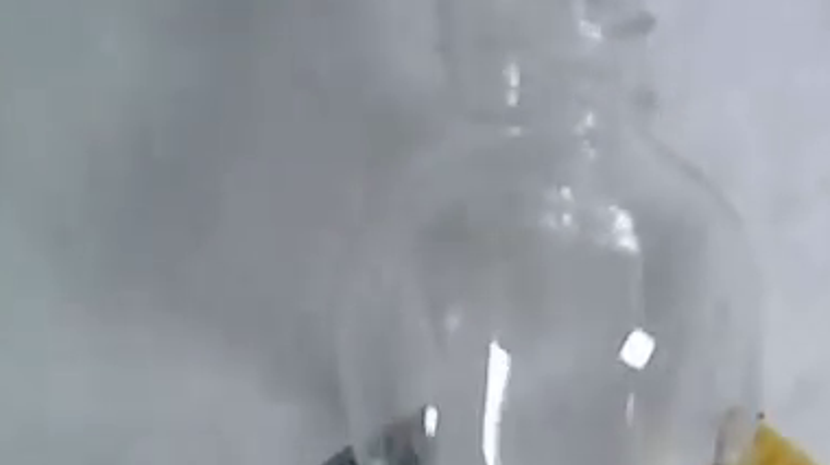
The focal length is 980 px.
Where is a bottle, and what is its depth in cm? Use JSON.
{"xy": [549, 306], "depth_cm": 13.8}
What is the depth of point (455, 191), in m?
0.137
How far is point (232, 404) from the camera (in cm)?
13.2
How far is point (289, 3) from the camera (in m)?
0.123
